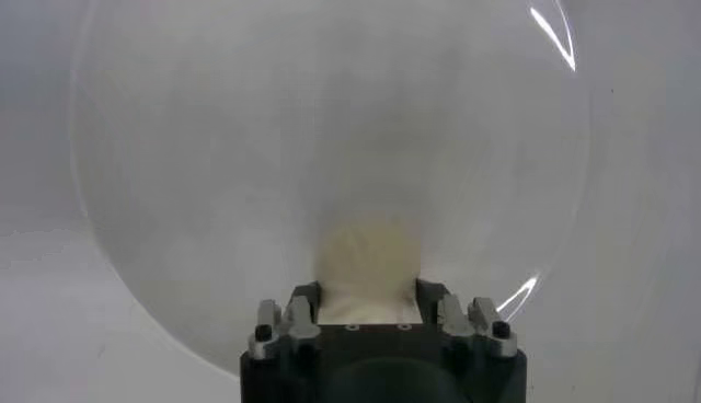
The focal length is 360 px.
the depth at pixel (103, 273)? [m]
0.208 m
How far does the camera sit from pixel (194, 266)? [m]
0.217 m
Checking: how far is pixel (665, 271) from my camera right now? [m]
0.323 m
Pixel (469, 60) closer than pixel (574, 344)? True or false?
true
